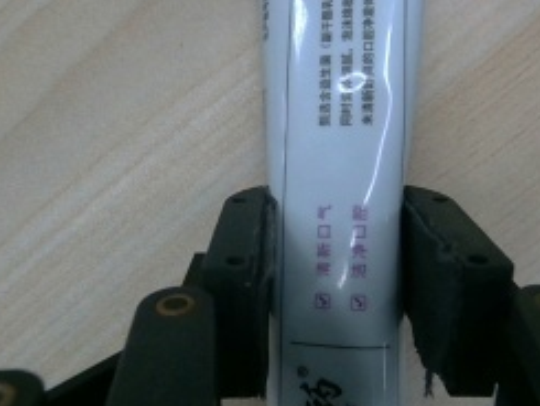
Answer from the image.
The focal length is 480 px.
What's the spatial distance between point [492, 107] and the white tube at [342, 135]?
5.0 cm.
What is the distance between the camera and the white tube at [342, 135]?
8.9 cm.
Along the viewing direction, how far away is point [316, 281]?
8.9 cm.
Is point [492, 107] farther from the camera than point [186, 367], or is it the other way around?
Point [492, 107].
